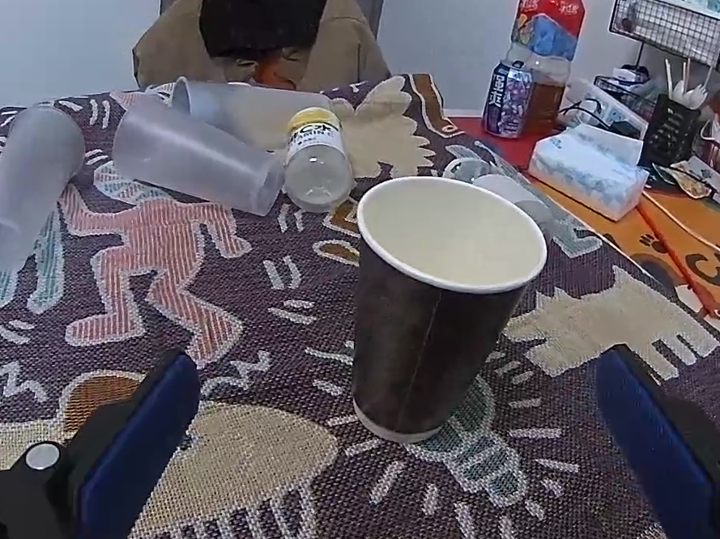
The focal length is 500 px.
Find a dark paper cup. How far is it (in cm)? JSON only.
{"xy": [436, 309], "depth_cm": 19.7}
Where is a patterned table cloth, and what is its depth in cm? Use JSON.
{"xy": [234, 341], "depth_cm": 31.1}
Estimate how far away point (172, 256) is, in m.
0.371
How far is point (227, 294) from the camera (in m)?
0.350
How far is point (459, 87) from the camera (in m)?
1.621
